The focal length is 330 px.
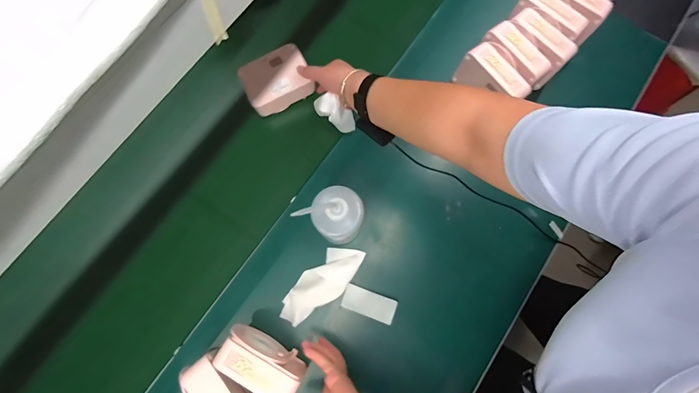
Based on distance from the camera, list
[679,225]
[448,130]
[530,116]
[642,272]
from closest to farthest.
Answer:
[679,225] < [642,272] < [530,116] < [448,130]

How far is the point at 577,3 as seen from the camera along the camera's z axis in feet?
1.936

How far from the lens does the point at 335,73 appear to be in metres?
0.530

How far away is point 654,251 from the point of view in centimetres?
20.5

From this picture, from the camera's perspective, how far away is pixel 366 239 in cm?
73.6

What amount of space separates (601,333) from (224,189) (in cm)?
64.7

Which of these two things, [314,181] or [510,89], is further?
[314,181]

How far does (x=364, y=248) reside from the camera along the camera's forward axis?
730 mm

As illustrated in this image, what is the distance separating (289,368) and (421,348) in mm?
301

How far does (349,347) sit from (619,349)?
470 mm

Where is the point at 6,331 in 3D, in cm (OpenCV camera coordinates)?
(-54.2, 21.4, 52.0)

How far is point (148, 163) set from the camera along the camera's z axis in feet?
2.039

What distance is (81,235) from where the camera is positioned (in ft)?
1.907

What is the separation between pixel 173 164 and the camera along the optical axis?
2.124ft

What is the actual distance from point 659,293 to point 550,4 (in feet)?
1.914

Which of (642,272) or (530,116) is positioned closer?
(642,272)

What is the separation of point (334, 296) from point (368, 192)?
0.889 feet

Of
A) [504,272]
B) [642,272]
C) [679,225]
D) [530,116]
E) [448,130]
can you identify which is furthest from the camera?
[504,272]

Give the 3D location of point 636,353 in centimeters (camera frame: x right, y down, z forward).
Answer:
(19.3, 10.6, 22.1)

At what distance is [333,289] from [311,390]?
0.601 feet

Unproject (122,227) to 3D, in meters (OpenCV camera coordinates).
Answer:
(-0.431, 0.060, 0.625)

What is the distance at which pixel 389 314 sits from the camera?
1.830 ft

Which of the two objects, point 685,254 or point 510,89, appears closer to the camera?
point 685,254
